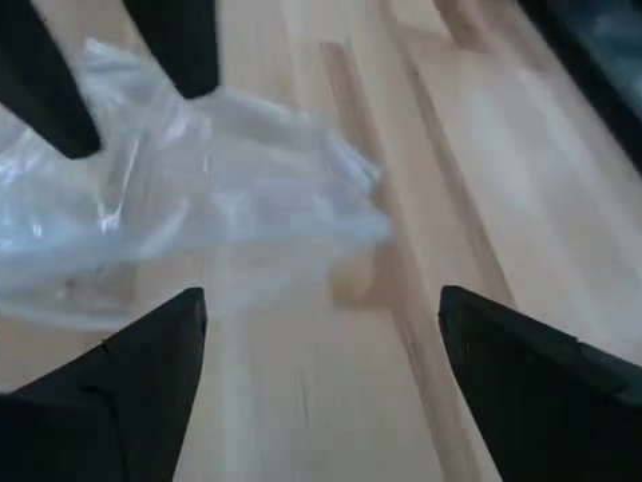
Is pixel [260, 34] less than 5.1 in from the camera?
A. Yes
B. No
B. No
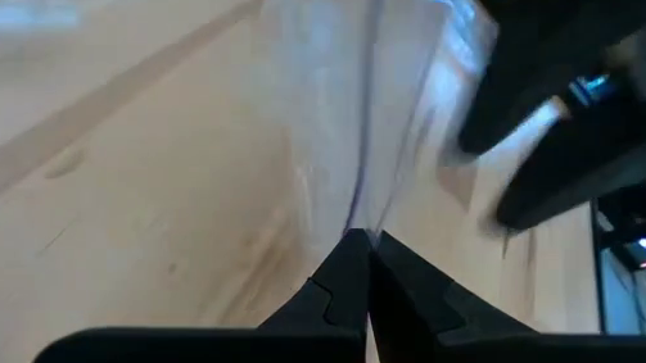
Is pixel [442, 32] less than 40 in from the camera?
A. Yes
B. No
A. Yes
